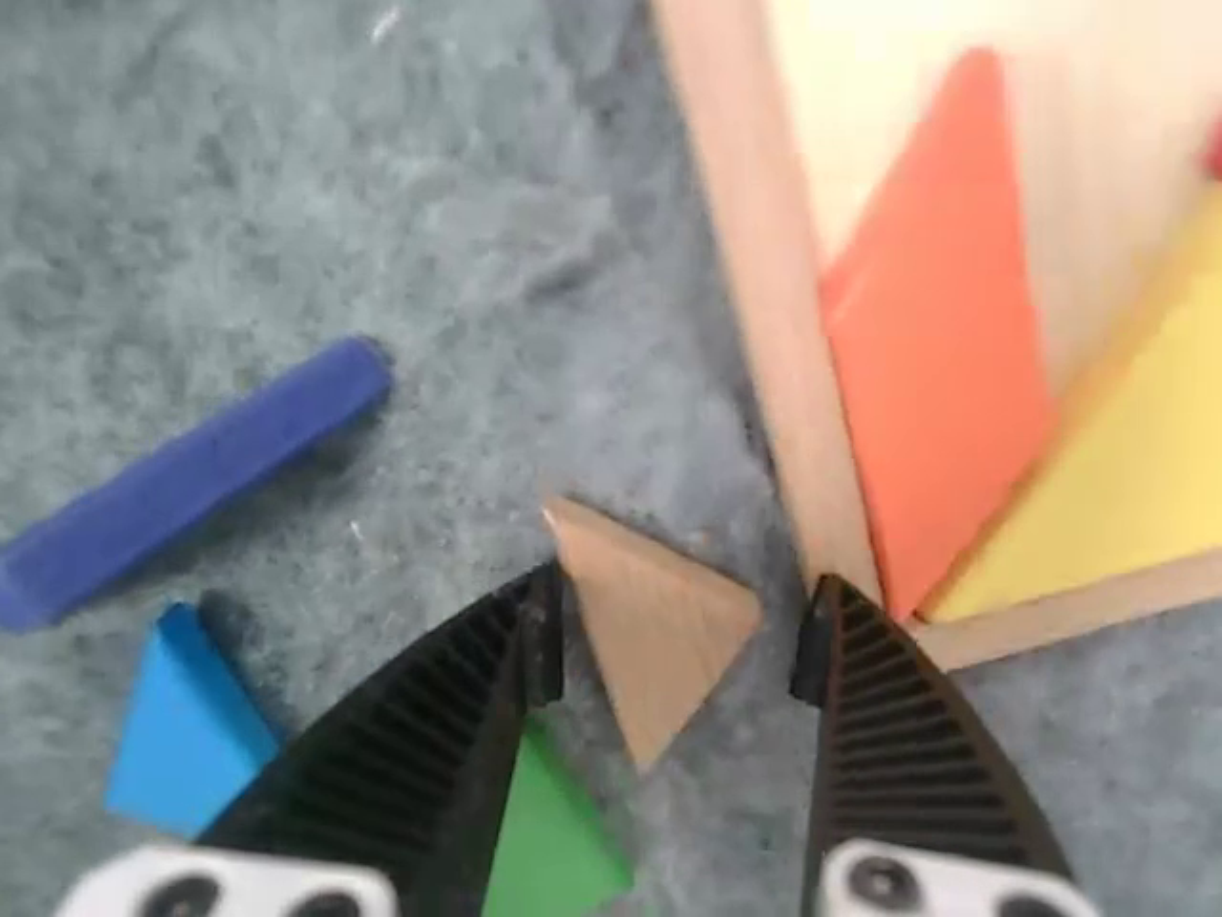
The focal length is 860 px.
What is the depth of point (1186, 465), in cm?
12.0
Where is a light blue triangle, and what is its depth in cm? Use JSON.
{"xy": [168, 736], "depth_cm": 12.1}
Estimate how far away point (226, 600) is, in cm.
12.5
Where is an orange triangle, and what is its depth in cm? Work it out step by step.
Location: (934, 411)
Endpoints: (831, 347), (1035, 317)
Apparent size = √((1035 - 831)² + (347 - 317)²) = 206 px
Actual size ≈ 2.7 cm
Distance from the camera = focal length × actual size / apparent size = 860 × 2.7 / 206 = 11.3 cm
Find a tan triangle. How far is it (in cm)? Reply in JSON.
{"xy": [659, 627], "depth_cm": 12.0}
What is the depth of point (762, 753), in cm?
14.2
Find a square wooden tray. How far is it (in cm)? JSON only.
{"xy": [757, 285], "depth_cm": 10.6}
